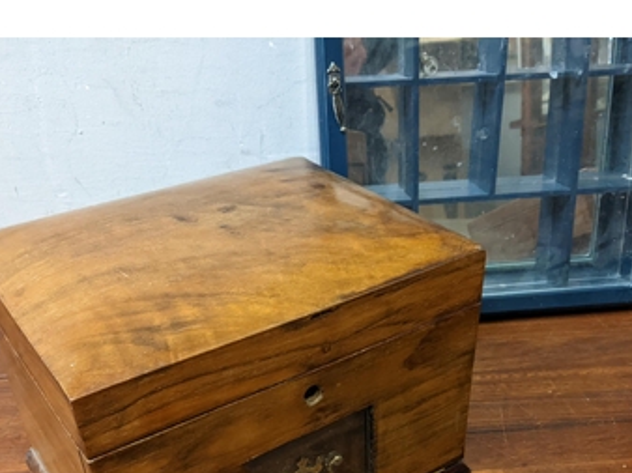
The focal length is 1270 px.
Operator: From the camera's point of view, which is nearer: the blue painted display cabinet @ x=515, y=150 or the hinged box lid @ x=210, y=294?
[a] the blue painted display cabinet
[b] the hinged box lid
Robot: b
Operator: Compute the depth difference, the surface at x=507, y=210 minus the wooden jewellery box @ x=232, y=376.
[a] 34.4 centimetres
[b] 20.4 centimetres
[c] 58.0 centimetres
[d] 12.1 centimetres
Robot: a
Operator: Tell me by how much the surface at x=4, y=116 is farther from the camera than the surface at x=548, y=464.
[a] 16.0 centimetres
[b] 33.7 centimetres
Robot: a
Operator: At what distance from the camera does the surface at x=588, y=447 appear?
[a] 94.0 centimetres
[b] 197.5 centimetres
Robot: a
